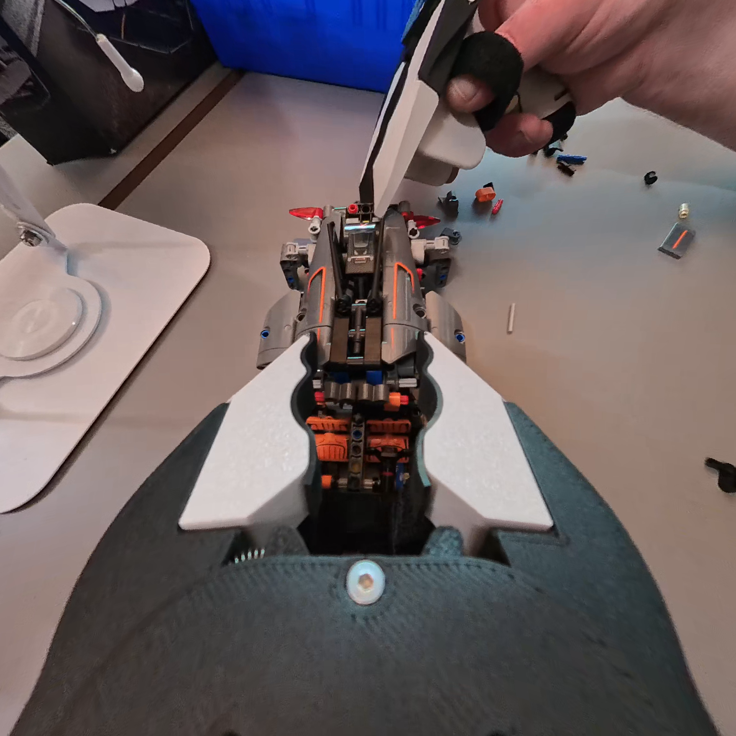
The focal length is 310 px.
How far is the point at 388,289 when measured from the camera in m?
0.163

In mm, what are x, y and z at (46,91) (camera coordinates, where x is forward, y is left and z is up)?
(258, 268, 231)

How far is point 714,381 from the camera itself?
200 mm

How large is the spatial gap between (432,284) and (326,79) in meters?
0.290

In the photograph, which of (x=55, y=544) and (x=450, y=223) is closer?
(x=55, y=544)

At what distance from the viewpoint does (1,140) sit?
1.115 meters

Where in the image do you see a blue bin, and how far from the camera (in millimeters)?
(311, 36), 306 millimeters

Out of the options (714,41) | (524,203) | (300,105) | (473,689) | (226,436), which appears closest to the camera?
(473,689)

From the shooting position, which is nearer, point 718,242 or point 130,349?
point 130,349

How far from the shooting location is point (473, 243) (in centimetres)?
25.2

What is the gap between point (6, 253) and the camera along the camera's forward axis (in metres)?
0.265

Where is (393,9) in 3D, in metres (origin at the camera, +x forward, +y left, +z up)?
(0.266, -0.022, 0.310)

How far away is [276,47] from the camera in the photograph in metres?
0.326

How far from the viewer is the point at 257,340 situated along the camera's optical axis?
0.738ft

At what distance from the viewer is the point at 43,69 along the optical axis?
0.808 ft

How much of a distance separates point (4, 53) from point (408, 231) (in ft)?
1.122

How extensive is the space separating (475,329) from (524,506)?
173 mm

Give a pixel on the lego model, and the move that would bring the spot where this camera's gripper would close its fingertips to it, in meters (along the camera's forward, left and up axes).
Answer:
(360,319), offset (0.006, 0.004, 0.010)

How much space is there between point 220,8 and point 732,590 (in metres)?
0.599

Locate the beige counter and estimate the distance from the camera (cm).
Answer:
[597,358], 21.0 cm
